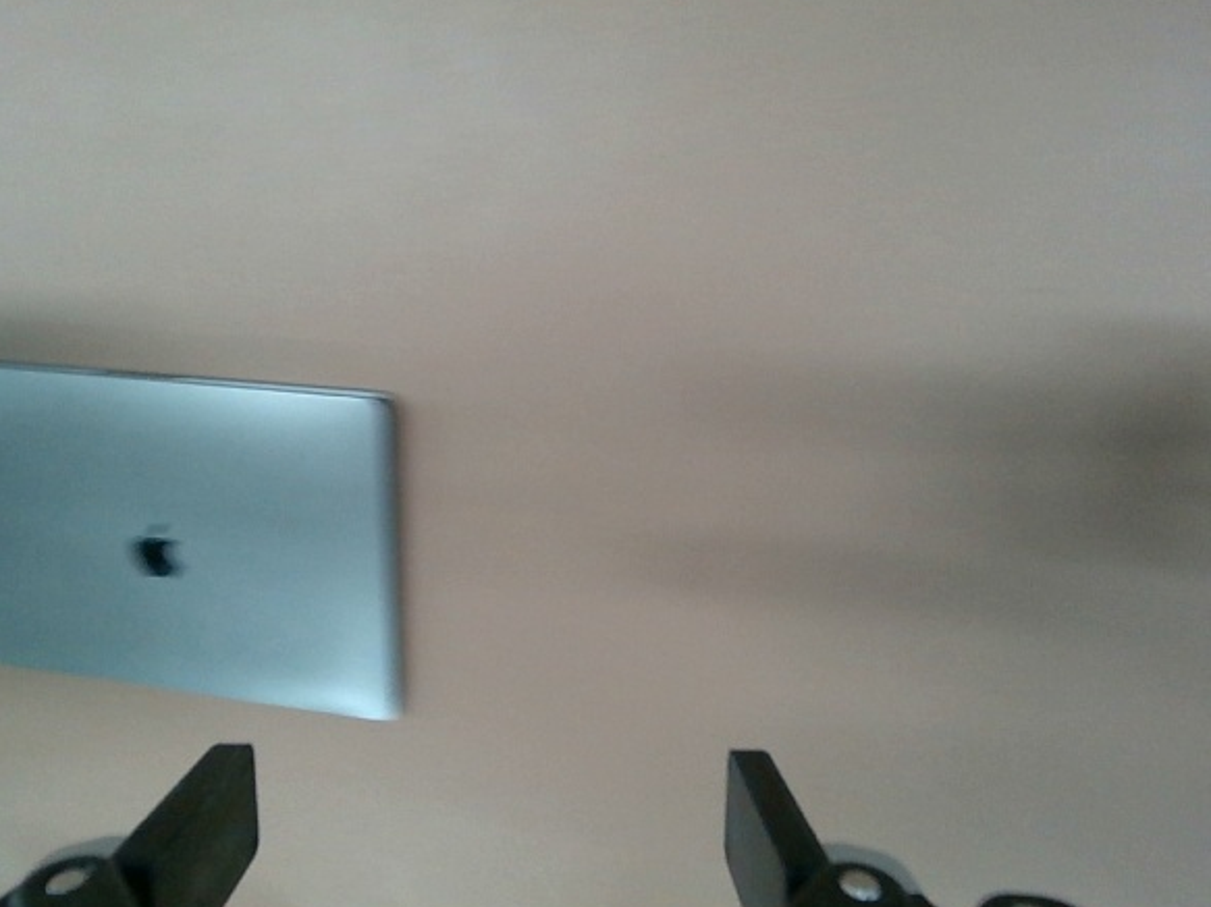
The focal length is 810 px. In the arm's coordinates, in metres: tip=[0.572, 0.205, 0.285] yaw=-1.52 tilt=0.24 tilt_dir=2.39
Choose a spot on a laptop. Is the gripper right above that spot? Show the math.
Laptop: pixel (173, 534)
Where the gripper would land: (617, 436)
Error right in the image ~ -0.271 m
Error up in the image ~ -0.066 m
Image right, in the arm's axes = (cos(yaw), sin(yaw)) = (cos(-1.52), sin(-1.52)) = (0.051, -0.999)
Image up, in the arm's axes = (-sin(yaw), cos(yaw)) = (0.999, 0.051)
Move = error right * image right + error up * image up = -0.271 * (0.051, -0.999) + (-0.066) * (0.999, 0.051) = (-0.080, 0.267) m
Goal = tip + move = (0.572, 0.205) + (-0.080, 0.267) = (0.492, 0.472) m
Distance to move = sqrt((-0.080)**2 + 0.267**2) = 0.279 m
Lined up (within 0.02 m)? 0.279 >= 0.02, so no
